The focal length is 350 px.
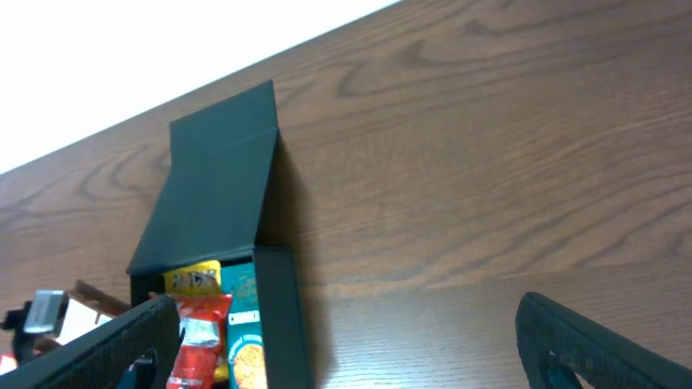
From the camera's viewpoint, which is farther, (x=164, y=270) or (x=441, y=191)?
(x=164, y=270)

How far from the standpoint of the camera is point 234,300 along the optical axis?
412mm

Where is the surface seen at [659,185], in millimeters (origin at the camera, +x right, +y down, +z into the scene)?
(282, -7, 309)

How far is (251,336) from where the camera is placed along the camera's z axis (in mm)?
394

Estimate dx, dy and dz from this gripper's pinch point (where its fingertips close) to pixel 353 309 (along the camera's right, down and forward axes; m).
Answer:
(0.012, 0.099, 0.308)

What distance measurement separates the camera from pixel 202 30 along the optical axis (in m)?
0.46

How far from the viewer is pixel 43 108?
586mm

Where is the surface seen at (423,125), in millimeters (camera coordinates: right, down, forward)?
(93, -77, 403)

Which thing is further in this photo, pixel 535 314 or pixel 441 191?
pixel 441 191

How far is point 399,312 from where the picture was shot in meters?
0.38

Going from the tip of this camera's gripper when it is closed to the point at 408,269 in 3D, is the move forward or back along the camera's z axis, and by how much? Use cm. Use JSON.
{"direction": "forward", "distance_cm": 29.0}

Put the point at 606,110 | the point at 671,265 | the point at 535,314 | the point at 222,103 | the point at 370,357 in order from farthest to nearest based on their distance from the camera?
1. the point at 222,103
2. the point at 370,357
3. the point at 606,110
4. the point at 671,265
5. the point at 535,314

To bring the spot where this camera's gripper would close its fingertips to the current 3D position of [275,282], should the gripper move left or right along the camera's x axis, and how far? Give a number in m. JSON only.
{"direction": "left", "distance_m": 0.075}

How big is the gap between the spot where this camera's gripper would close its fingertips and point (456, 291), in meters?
0.30

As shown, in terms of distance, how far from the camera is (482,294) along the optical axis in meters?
0.35

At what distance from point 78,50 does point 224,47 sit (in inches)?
7.75

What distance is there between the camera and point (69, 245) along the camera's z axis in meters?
0.63

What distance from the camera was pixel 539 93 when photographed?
0.36 metres

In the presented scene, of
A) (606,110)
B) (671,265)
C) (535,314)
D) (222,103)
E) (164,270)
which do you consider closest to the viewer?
(535,314)

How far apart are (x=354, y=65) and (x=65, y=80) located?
1.450ft

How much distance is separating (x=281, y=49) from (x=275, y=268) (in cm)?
31.2

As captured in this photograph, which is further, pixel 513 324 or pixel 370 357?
pixel 370 357

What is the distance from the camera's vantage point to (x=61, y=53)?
0.48 metres

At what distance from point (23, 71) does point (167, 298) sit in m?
0.62

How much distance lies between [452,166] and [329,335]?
0.784 ft

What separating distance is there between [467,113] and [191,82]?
426mm

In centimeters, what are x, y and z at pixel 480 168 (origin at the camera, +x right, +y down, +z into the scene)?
(14.6, -2.6, 37.1)
